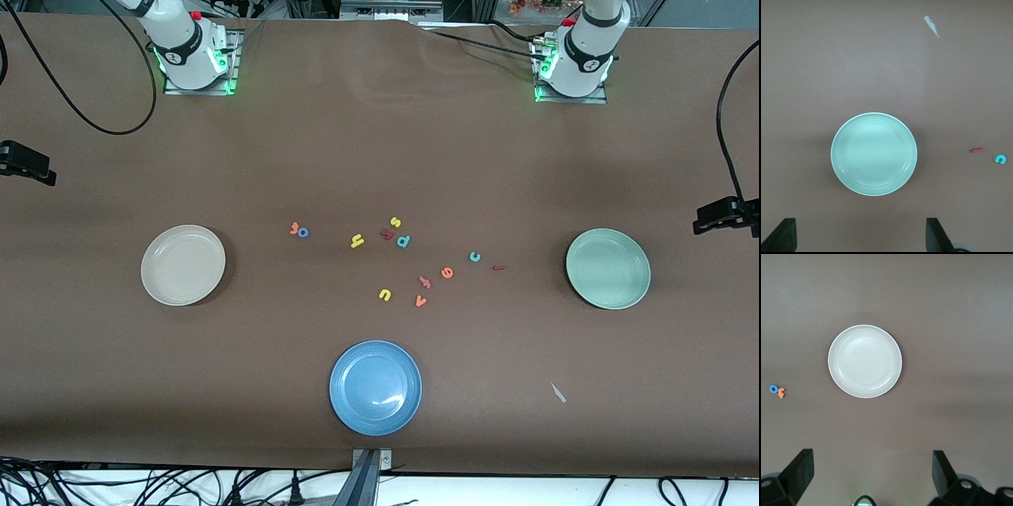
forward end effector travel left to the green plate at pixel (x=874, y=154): 362 mm.
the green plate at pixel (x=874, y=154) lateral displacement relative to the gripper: 6 mm right.
